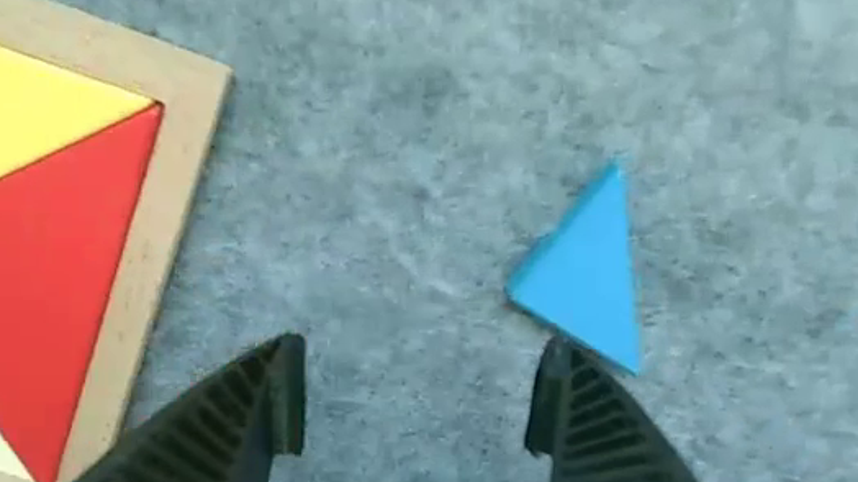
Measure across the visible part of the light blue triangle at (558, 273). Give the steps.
Real span ≈ 2.4 cm
Opposite edges: (510, 278), (632, 267)
Apparent span = √((632 − 510)² + (278 − 267)²) = 122 px
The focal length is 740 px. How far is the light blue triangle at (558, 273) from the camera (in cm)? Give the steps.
Depth = focal length × real span / apparent span = 740 × 2.4 / 122 = 14.6 cm
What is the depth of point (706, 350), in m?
0.161
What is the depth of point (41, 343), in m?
0.153
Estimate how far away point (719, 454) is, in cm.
17.0
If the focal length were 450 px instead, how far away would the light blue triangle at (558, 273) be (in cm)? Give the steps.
Depth = focal length × real span / apparent span = 450 × 2.4 / 122 = 8.9 cm
